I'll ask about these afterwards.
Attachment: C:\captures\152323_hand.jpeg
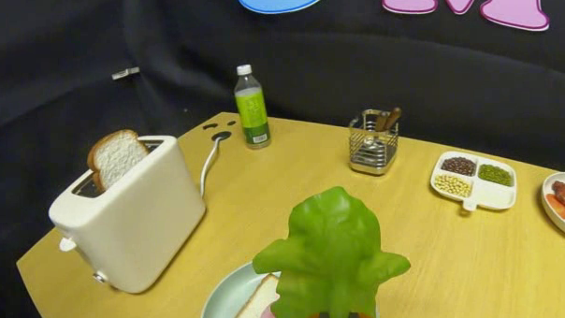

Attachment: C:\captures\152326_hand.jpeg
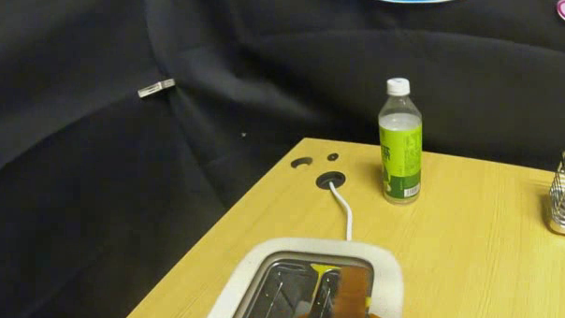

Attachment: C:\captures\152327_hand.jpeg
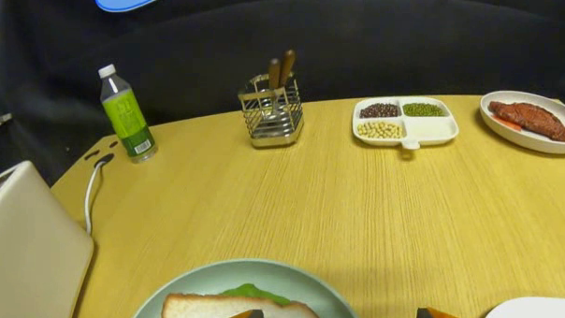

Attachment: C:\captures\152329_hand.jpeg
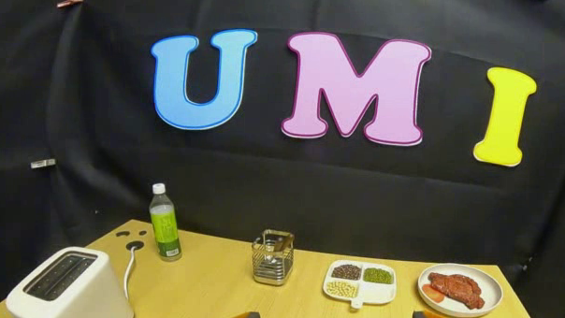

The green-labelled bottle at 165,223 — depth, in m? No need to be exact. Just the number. 0.68
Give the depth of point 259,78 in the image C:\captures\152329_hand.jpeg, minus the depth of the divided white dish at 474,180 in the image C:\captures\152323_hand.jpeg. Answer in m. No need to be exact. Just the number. 0.31
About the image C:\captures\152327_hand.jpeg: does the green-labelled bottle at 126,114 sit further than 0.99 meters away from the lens Nope.
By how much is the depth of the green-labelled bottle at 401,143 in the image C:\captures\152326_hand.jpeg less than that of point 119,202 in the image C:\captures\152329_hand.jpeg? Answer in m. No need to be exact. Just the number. 0.55
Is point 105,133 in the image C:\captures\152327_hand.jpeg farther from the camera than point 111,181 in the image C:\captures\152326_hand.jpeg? Yep.
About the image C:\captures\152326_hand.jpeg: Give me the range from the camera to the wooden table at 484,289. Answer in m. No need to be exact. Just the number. 0.27
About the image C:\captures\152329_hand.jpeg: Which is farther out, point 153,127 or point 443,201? point 153,127
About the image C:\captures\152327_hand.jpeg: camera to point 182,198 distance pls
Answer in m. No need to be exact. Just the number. 0.40
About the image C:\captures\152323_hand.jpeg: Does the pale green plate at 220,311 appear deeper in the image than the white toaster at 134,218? Nope.
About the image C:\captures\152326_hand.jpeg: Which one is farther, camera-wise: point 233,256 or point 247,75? point 247,75
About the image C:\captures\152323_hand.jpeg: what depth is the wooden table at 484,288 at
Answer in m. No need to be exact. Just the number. 0.28
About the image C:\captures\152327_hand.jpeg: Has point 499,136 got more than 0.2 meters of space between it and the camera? Yep.
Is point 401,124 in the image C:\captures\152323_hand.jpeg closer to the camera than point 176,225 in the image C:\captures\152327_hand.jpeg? Nope.
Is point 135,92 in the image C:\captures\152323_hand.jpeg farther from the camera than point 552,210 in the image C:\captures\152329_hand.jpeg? Yep.
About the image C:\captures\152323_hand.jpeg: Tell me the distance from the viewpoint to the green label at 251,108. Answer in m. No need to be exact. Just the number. 0.66
